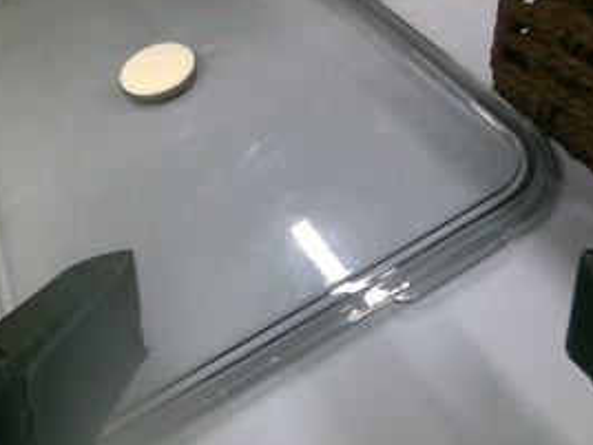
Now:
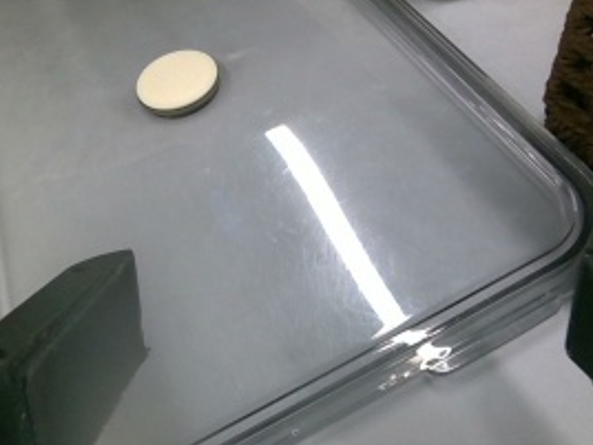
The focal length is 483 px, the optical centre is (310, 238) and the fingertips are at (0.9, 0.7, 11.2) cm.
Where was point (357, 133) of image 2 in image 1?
[324, 107]
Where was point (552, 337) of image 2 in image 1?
[505, 267]
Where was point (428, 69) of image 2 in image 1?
[387, 48]
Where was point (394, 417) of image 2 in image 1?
[367, 343]
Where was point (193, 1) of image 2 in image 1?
out of view
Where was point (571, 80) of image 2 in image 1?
[511, 43]
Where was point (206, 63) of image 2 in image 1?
[185, 52]
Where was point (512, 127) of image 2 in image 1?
[463, 91]
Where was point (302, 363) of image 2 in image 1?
[280, 302]
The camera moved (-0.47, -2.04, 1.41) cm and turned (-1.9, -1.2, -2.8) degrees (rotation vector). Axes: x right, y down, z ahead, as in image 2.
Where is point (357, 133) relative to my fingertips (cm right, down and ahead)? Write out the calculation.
In image 1: (324, 107)
Lens distortion: small
Without the rotation = (324, 107) rotated by (1.9, 1.2, 2.8) degrees = (341, 91)
Disparity in y = 91 - 133 = -42 px
Pixels from centre = 91 - 238 = -147 px
Depth = (focal length * move down - pixels from centre * move ahead) / disparity = (483 * (-2.04) - (-147) * 1.41) / (-42) = (-985.32 - (-207.27)) / (-42) = -778.05 / (-42) = 18.5 cm
Right of the camera = (x - centre x) * depth / focal length = (357 - 310) * 18.5 / 483 = 1.8 cm
Down from the camera = (y - centre y) * depth / focal length = (133 - 238) * 18.5 / 483 = -4.0 cm
Offset = (right, down, depth) - fingertips = (1.8, -4.0, 18.5) - (0.9, 0.7, 11.2) = (0.9, -4.7, 7.3) cm
Would the fingertips close on that exact spot? no
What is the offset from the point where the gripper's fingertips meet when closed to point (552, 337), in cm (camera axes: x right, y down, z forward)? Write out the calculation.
In image 1: (505, 267)
Lens distortion: small
Without the rotation = (505, 267) rotated by (1.9, 1.2, 2.8) degrees = (515, 261)
Disparity in y = 261 - 337 = -76 px
Pixels from centre = 261 - 238 = 23 px
Depth = (focal length * move down - pixels from centre * move ahead) / disparity = (483 * (-2.04) - 23 * 1.41) / (-76) = (-985.32 - 32.43) / (-76) = -1017.75 / (-76) = 13.4 cm
Right of the camera = (x - centre x) * depth / focal length = (552 - 310) * 13.4 / 483 = 6.7 cm
Down from the camera = (y - centre y) * depth / focal length = (337 - 238) * 13.4 / 483 = 2.7 cm
Offset = (right, down, depth) - fingertips = (6.7, 2.7, 13.4) - (0.9, 0.7, 11.2) = (5.8, 2.0, 2.2) cm
Would the fingertips close on that exact spot? no
